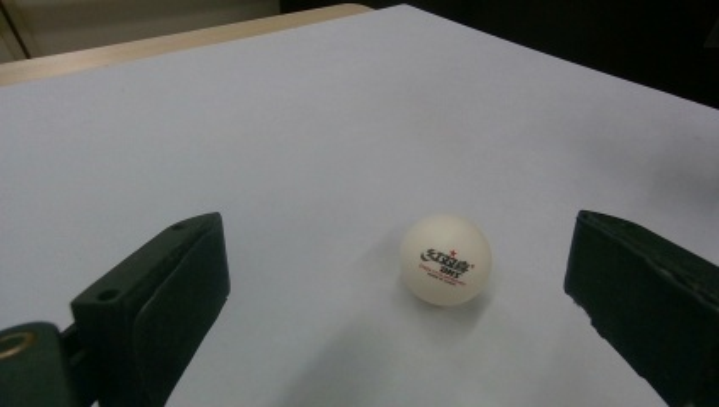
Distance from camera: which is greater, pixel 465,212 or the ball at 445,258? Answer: Between pixel 465,212 and the ball at 445,258, the object deeper in the scene is pixel 465,212.
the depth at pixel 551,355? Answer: From where the picture was taken, pixel 551,355 is about 15.7 centimeters away.
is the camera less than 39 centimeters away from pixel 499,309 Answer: Yes.
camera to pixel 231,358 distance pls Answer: Measured from the camera, pixel 231,358 is 14.4 centimeters away.
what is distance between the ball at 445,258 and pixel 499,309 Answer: Taking depth into account, the ball at 445,258 and pixel 499,309 are 5.1 centimeters apart.
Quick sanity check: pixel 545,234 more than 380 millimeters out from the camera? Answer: No.
